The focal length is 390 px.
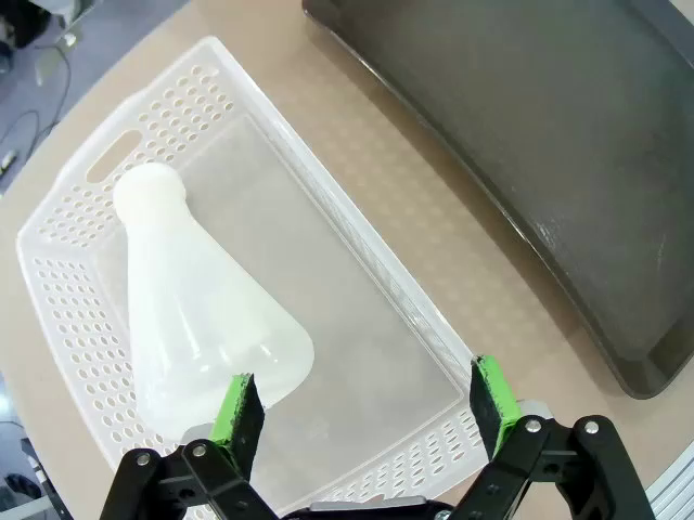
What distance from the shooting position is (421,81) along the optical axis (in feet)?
0.847

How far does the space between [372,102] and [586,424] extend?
0.797ft

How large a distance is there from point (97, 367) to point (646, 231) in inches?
15.57

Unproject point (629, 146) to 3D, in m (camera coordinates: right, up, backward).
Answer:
(0.210, 0.088, -0.229)

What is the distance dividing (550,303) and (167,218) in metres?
0.245

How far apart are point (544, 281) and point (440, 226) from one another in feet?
0.255

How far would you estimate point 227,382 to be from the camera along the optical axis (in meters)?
0.174

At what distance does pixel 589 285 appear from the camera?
0.734 feet

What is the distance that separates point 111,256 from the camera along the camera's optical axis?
0.281 meters

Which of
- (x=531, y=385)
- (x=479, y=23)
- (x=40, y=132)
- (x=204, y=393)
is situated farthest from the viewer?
(x=40, y=132)

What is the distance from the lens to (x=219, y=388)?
0.172 meters

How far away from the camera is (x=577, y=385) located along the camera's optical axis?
0.721ft

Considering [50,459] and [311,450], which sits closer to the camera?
[311,450]

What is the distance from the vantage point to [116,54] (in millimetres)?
1363

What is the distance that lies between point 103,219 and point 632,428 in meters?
0.421

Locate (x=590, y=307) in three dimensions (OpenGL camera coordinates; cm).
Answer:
(15.9, -2.7, -22.2)

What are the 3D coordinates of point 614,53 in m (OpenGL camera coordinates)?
(0.223, 0.177, -0.238)

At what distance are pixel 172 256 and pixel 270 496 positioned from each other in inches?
6.99

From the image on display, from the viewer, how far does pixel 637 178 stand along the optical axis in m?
0.226

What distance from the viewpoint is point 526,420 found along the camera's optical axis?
9.3 centimetres

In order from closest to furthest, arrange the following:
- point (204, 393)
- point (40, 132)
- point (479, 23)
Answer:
point (204, 393) → point (479, 23) → point (40, 132)

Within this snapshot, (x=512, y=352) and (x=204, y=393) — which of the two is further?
(x=512, y=352)

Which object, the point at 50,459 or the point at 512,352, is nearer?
the point at 512,352
